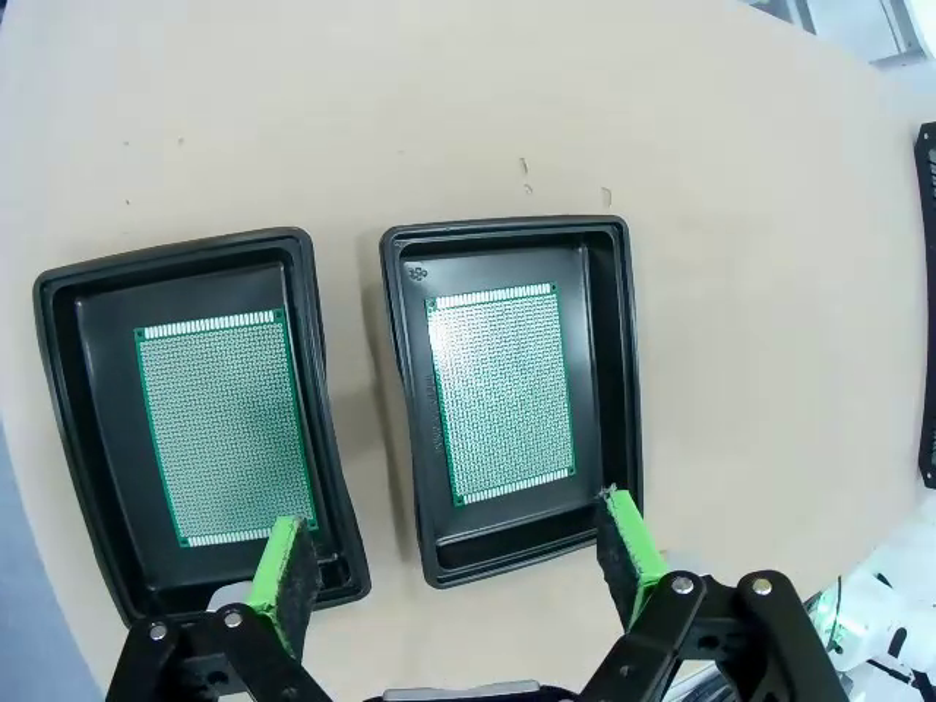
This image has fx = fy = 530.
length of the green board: 120 mm
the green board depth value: 301 mm
